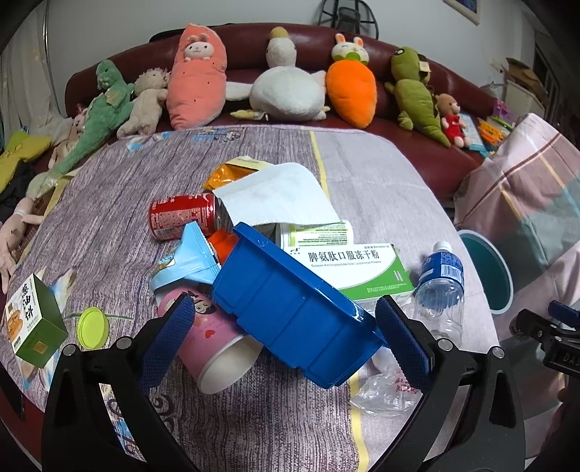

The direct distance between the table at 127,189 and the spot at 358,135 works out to 0.587 meters.
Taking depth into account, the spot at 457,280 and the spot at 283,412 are 0.230 meters apart.
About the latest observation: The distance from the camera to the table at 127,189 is 0.374 meters.
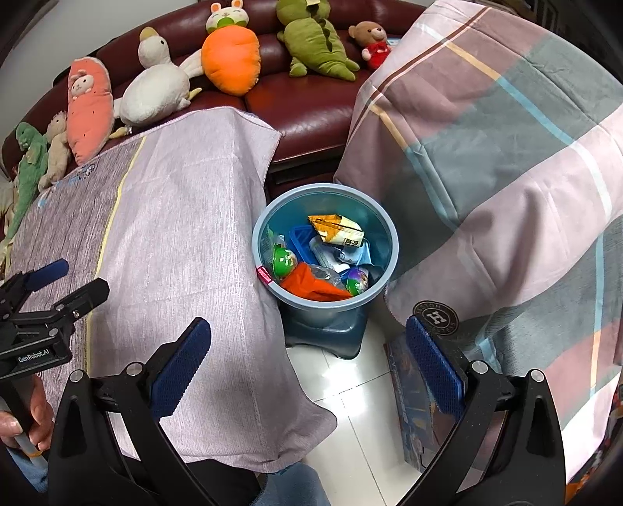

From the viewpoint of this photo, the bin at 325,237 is 0.398 meters away.
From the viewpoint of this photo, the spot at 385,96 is 0.355 meters away.
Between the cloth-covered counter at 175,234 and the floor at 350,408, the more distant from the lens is the floor.
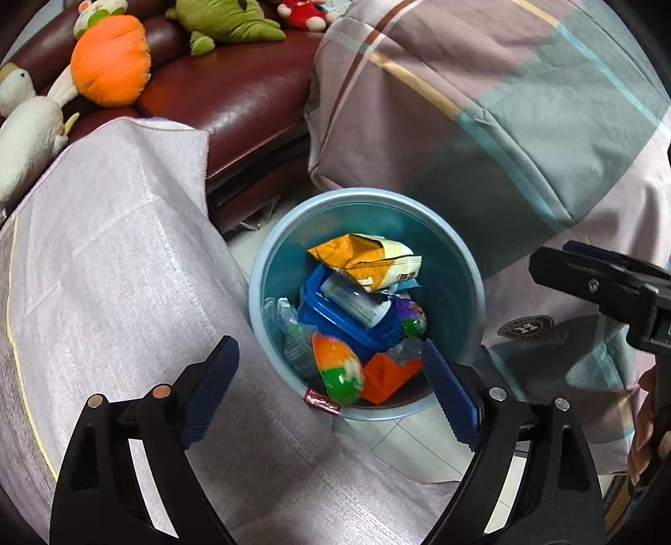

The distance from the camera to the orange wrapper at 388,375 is 0.201 meters.
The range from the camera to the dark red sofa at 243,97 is 0.383 meters.
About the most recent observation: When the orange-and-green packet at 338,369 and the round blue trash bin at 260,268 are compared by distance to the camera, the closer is the orange-and-green packet.
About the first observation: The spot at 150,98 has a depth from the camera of 0.676 meters.
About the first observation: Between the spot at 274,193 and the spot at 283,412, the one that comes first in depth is the spot at 283,412.
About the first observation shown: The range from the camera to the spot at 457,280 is 0.193 meters.
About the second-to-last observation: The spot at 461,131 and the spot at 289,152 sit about 0.455 meters from each other.
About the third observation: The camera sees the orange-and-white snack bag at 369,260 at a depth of 0.246 meters.
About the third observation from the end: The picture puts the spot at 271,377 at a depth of 0.184 meters.
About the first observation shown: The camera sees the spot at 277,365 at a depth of 0.193 meters.
